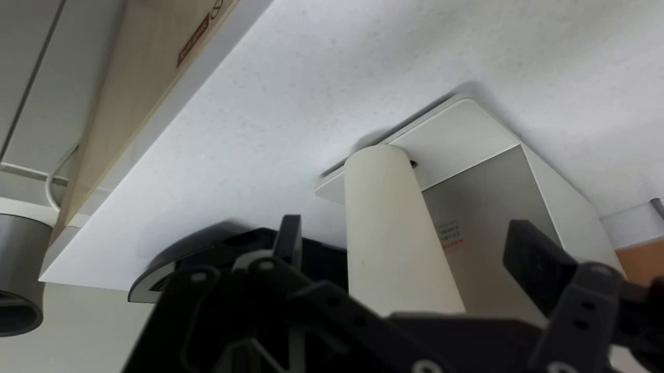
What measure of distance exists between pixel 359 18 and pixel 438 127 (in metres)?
0.115

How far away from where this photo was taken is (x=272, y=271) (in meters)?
0.113

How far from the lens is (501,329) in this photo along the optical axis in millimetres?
92

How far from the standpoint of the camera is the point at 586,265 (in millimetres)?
120

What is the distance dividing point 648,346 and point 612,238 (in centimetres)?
57.1

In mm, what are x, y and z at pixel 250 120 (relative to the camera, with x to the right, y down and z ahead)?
(-70, -57, 318)

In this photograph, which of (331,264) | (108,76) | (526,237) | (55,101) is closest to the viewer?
(526,237)

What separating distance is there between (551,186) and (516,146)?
0.057 m

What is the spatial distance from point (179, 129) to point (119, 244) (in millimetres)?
285

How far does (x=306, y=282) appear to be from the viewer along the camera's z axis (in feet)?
0.348

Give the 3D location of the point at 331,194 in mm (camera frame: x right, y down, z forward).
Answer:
(-3, 5, 392)

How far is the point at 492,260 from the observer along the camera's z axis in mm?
336

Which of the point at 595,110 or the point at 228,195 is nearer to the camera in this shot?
the point at 595,110

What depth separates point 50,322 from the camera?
77.3 cm

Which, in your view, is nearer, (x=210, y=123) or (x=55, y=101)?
(x=210, y=123)

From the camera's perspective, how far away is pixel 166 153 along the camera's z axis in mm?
348

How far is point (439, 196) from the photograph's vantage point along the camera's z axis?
0.394m

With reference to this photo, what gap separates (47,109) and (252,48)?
0.688 m

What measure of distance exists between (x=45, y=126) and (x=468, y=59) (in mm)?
775

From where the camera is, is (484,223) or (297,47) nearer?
(297,47)

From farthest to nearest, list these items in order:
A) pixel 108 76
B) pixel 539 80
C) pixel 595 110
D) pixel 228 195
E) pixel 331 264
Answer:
1. pixel 108 76
2. pixel 331 264
3. pixel 228 195
4. pixel 595 110
5. pixel 539 80

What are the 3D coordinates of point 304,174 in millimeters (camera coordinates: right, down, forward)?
(-31, -15, 401)

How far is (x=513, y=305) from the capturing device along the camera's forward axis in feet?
1.025
